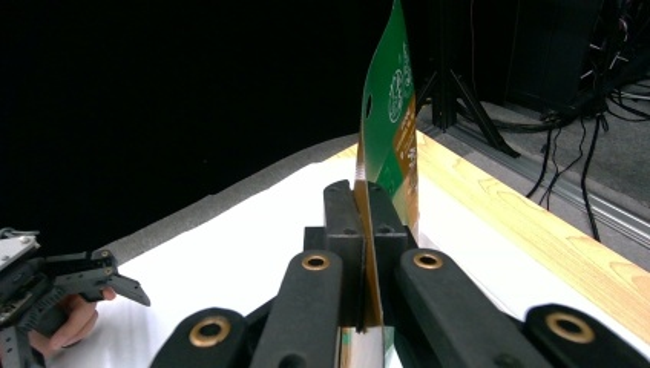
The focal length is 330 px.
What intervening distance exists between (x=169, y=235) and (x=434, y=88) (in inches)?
47.65

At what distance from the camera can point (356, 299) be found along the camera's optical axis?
80 mm

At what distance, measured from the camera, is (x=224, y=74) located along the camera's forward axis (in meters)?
1.041

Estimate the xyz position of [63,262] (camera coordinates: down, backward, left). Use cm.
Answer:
(7.4, -30.8, 24.3)

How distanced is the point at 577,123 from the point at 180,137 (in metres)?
1.588

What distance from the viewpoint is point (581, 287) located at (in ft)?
1.053

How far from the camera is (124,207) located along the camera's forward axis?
110.7 cm

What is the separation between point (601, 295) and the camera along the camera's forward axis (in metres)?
0.312

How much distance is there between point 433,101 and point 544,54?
0.458 meters

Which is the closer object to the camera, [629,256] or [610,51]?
[629,256]

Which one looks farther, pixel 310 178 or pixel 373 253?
pixel 310 178

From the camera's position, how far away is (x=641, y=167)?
3.866 ft

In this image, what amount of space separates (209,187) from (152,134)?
280 mm

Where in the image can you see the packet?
(391,121)

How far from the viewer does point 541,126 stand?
56.15 inches

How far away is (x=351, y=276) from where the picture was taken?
0.079 m

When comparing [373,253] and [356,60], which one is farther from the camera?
[356,60]

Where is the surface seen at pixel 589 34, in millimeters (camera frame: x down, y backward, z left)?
(-535, -1185, -949)
